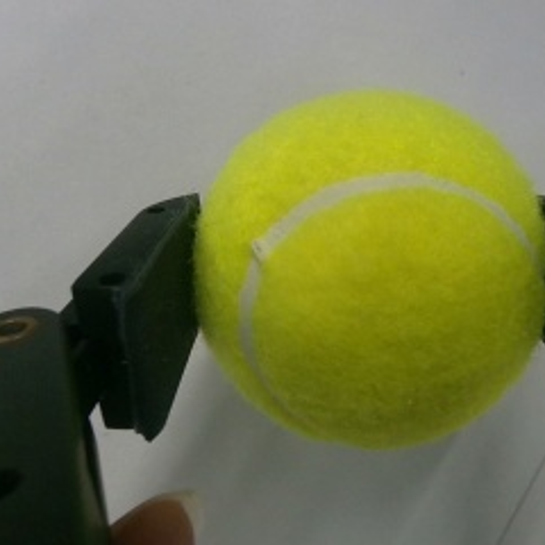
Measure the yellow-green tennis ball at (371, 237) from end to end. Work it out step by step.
Physical size ≈ 6.7 cm
Edge pixels: (371, 91), (371, 446)
Apparent size = 446 − 91 = 355 px
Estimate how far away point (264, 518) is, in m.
0.125
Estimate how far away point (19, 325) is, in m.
0.075
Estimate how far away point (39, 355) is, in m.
0.068
